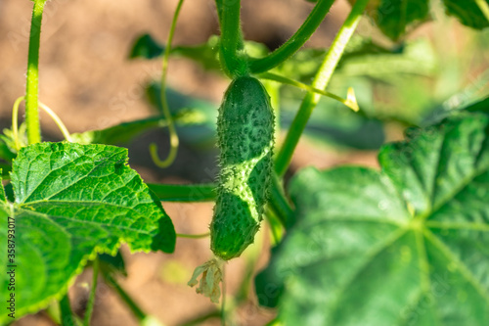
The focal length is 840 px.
Question: Estimate the distance between the camera and the green cucumber at 242,166. Measure in inches. Round it.
Answer: 16

Question: the depth at pixel 397,9 in inches? Round it.
Answer: 22

Question: What's the distance from my viewpoint to pixel 66,188 in inches? Round it.
Answer: 16

